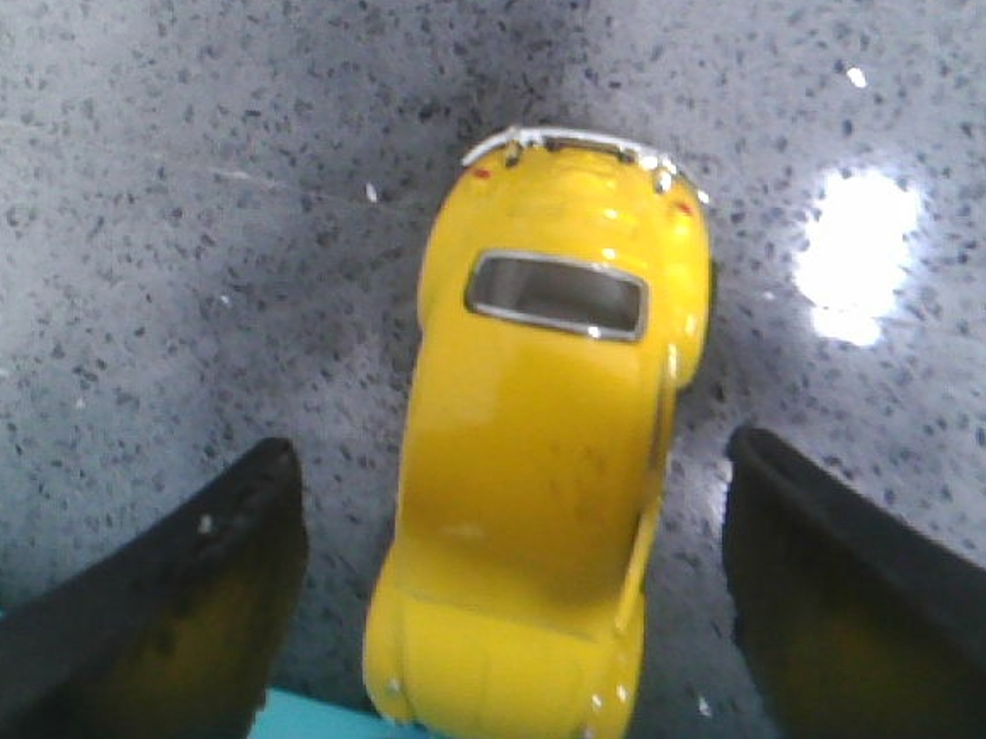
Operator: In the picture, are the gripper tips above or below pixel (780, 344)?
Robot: below
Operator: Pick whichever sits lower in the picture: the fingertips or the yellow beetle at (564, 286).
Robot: the fingertips
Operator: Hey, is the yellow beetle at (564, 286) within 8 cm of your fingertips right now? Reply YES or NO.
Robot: YES
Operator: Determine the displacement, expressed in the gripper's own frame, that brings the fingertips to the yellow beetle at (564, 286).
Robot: 0.8 cm right, 3.3 cm up, 1.0 cm forward
